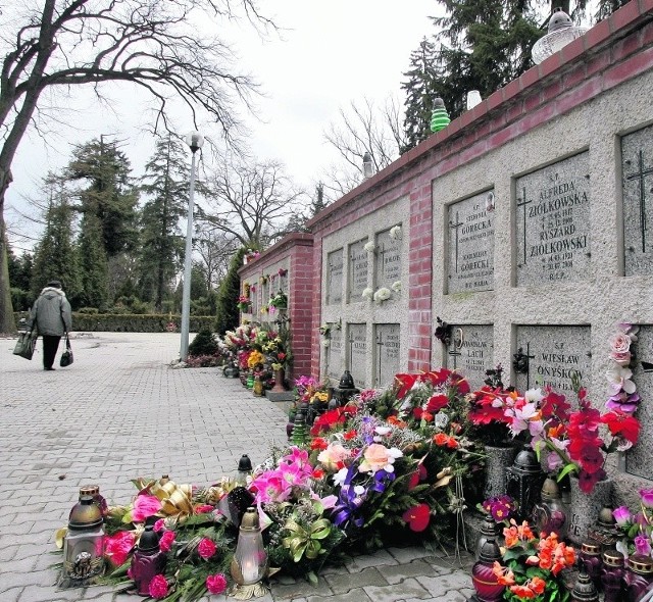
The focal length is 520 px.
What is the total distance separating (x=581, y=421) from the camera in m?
2.00

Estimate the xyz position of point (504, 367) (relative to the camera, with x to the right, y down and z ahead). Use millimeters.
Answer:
(1009, 379, 2971)

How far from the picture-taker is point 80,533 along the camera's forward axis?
2.27 m

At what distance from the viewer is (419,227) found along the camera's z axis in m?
4.06

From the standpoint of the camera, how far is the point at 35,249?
33188 millimetres

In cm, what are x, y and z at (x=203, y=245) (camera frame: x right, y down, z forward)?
(-873, -395, 3719)

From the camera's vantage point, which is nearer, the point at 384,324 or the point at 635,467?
the point at 635,467

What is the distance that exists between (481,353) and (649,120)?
1.59 metres

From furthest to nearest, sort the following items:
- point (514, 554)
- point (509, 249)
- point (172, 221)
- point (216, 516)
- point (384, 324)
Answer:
point (172, 221)
point (384, 324)
point (509, 249)
point (216, 516)
point (514, 554)

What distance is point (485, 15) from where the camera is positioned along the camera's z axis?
549 inches

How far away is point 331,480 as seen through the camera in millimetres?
2617

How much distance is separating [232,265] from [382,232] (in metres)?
11.0

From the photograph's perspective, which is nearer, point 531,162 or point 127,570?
point 127,570

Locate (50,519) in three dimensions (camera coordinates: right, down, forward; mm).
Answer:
(-1518, 1204, 2883)

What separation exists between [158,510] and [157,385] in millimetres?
6464

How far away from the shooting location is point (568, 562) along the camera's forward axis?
1.91 meters

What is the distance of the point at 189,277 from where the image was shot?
12.8 meters

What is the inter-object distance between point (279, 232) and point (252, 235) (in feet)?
5.63

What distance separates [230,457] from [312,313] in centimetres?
298

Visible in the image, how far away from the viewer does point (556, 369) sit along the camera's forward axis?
8.76 ft

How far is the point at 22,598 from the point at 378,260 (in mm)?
3627

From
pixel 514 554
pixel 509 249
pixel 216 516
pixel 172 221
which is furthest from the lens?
pixel 172 221
